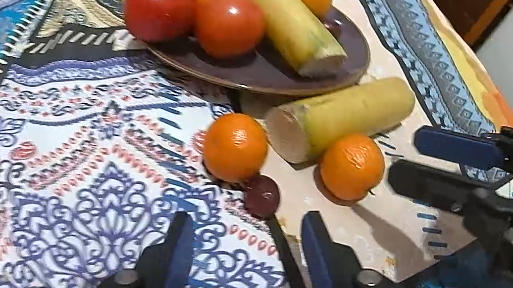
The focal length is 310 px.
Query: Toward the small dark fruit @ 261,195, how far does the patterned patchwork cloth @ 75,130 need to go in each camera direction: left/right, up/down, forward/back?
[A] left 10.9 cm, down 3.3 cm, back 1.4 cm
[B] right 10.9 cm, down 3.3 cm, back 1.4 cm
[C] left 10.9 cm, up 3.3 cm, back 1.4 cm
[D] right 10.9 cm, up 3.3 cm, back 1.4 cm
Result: [B] right 10.9 cm, down 3.3 cm, back 1.4 cm
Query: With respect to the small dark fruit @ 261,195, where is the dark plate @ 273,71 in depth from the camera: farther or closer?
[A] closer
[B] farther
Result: [B] farther
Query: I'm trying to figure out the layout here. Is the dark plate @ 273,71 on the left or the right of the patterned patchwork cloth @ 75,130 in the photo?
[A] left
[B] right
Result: [B] right
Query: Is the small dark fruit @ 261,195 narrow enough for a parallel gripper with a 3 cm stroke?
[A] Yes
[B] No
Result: [A] Yes
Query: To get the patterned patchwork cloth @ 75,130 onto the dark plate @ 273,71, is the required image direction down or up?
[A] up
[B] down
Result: [A] up
